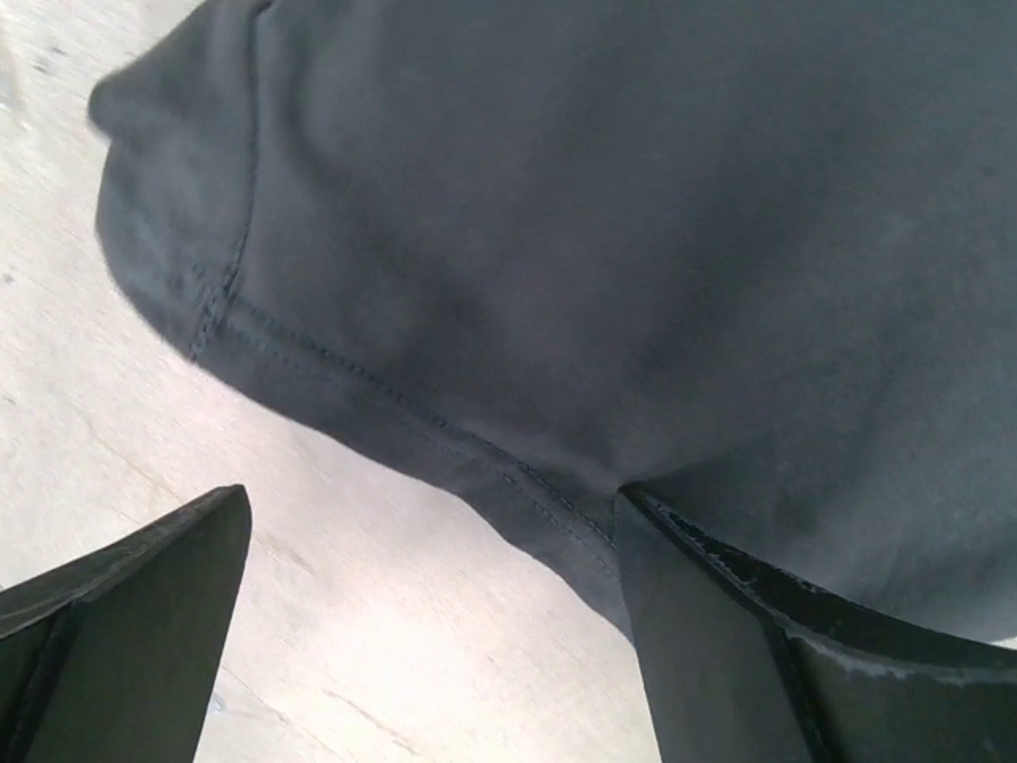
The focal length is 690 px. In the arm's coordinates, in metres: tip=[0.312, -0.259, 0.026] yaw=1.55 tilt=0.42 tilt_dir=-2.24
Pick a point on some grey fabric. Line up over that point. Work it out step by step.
Grey fabric: at (692, 247)
Spot straight below the gripper: (447, 469)
Offset right in the image ≈ 0.043 m
Offset up in the image ≈ 0.059 m
Image right, in the arm's axes = (cos(yaw), sin(yaw)) = (cos(1.55), sin(1.55)) = (0.021, 1.000)
Image up, in the arm's axes = (-sin(yaw), cos(yaw)) = (-1.000, 0.021)
Move = offset right × image right + offset up × image up = 0.043 × (0.021, 1.000) + 0.059 × (-1.000, 0.021) = (-0.058, 0.044) m
Target = tip + move = (0.312, -0.259) + (-0.058, 0.044) = (0.254, -0.215) m
Distance to move = √((-0.058)² + 0.044²) = 0.073 m
Lined up before moving (within 0.02 m)? 0.073 ≥ 0.02, so no
